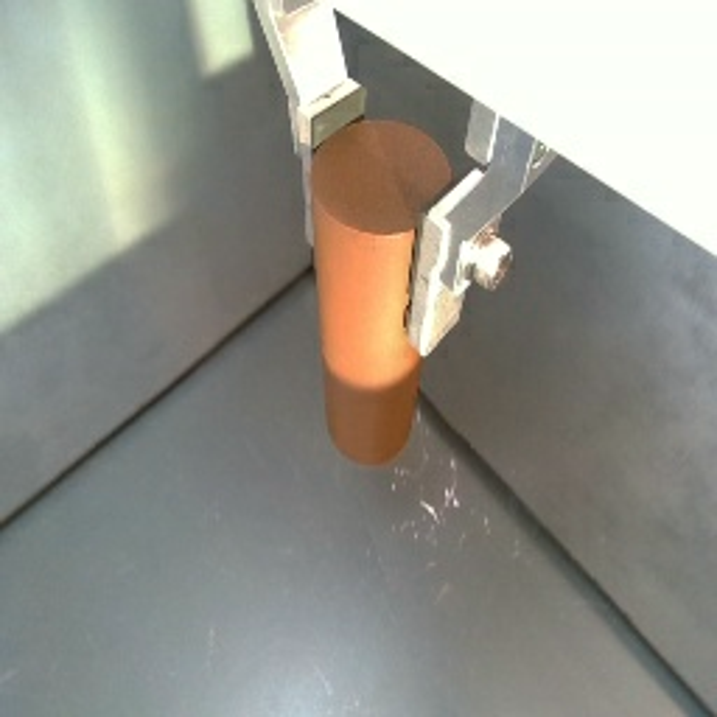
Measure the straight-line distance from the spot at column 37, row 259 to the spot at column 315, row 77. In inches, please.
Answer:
Approx. 9.5 inches.
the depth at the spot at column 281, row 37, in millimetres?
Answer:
Approx. 118 millimetres.
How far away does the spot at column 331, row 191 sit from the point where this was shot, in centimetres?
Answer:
Approx. 12.5 centimetres.
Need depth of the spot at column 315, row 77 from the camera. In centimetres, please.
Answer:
Approx. 13.0 centimetres.
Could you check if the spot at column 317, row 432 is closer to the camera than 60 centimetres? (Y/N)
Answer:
Y.
